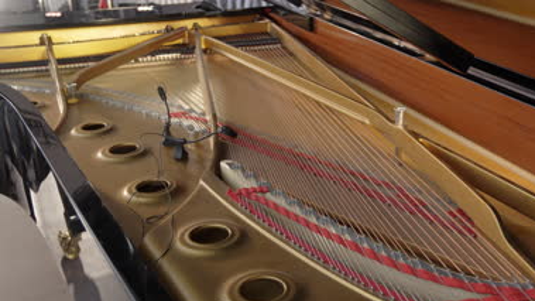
Does the small microphone seen at (168, 134) measure wider than 0.02 meters across?
=> Yes
The round hole in piano plate seen at (261, 294) is how far from the camera?
=> It's about 1.36 meters away.
Depth to the small microphone seen at (168, 134), please.
=> Looks like 1.87 meters.
